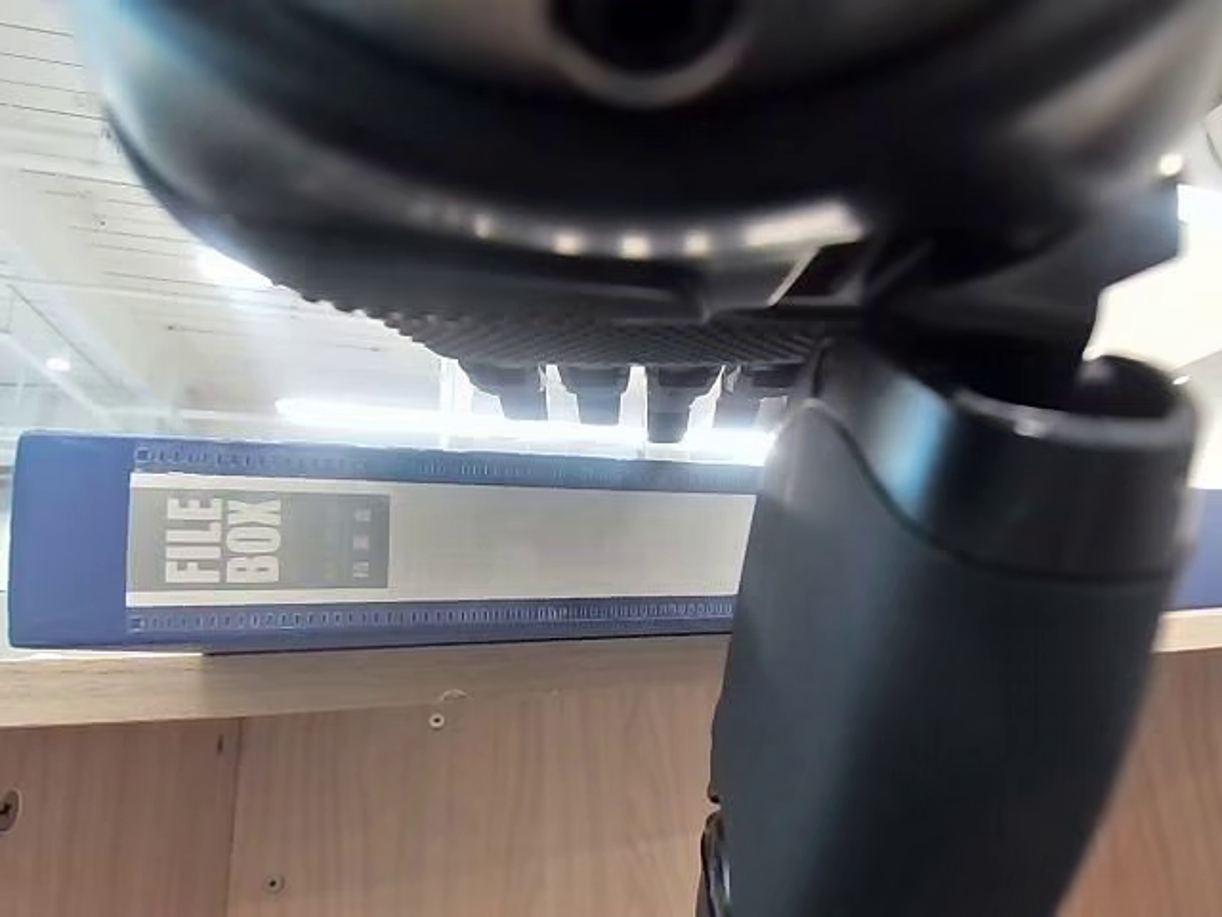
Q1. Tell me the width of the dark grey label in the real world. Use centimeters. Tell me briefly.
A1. About 2.1 cm, judging by the image.

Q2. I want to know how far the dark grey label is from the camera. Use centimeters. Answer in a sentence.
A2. The depth is 12.1 cm.

